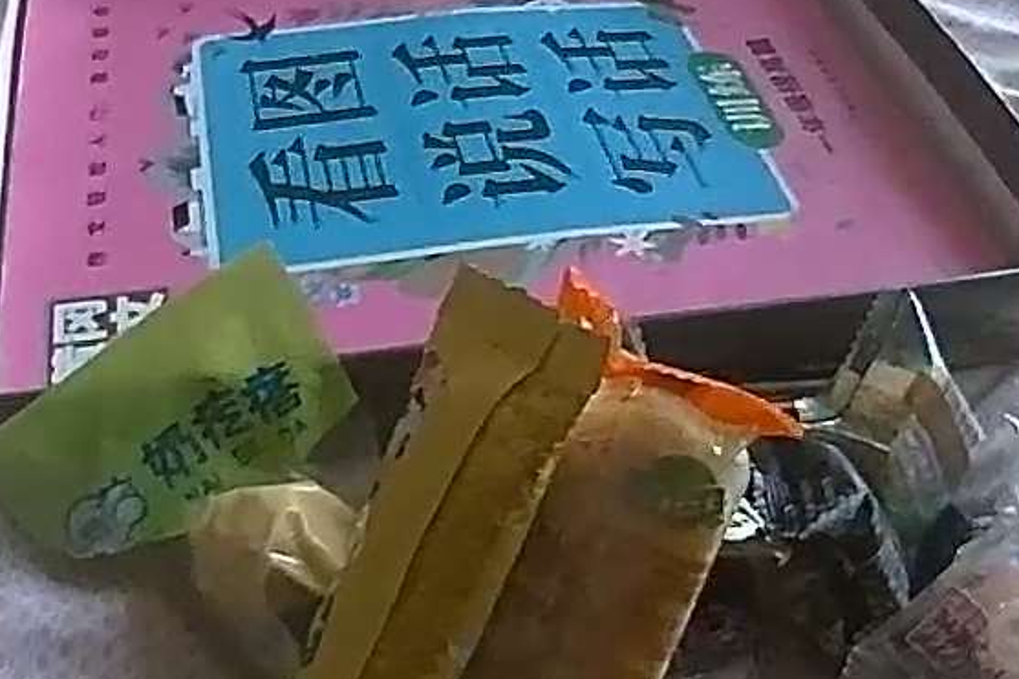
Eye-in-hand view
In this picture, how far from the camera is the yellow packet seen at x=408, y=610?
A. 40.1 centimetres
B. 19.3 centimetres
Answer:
B
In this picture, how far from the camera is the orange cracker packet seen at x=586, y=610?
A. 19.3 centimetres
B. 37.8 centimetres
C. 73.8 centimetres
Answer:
A
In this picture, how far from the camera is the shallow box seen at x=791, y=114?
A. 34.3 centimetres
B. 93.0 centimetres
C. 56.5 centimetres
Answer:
A
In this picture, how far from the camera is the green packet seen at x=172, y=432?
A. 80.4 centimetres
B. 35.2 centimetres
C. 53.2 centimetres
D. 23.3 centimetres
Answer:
D
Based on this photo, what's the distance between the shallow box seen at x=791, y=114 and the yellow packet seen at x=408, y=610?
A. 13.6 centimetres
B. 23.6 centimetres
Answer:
B
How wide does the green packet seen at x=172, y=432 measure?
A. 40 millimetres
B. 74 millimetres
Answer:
A
